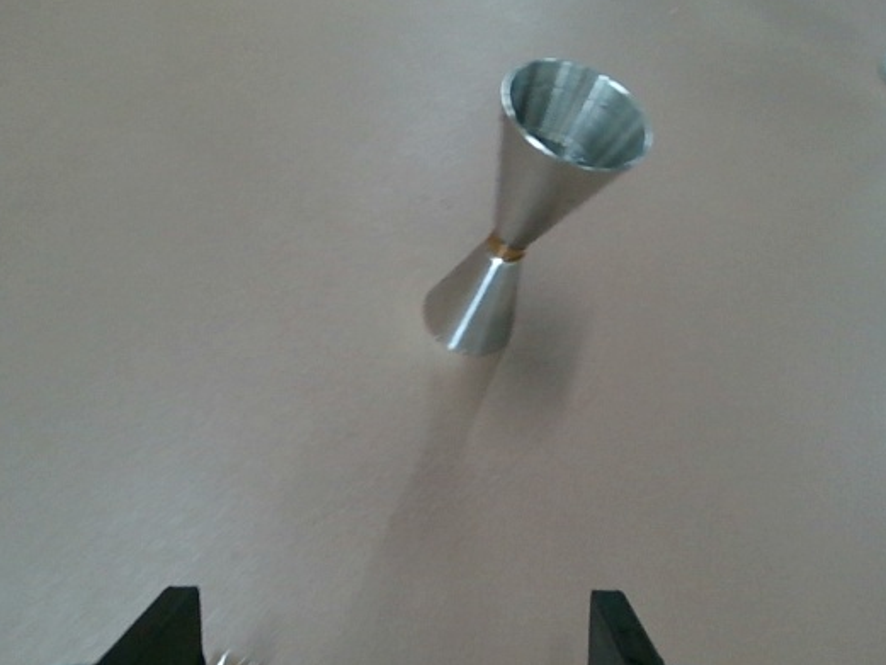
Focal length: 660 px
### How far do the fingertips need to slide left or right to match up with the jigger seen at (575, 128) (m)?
right 0.055 metres

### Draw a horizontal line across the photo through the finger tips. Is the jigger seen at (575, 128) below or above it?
above

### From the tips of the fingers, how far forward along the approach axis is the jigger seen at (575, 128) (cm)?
6.4 centimetres

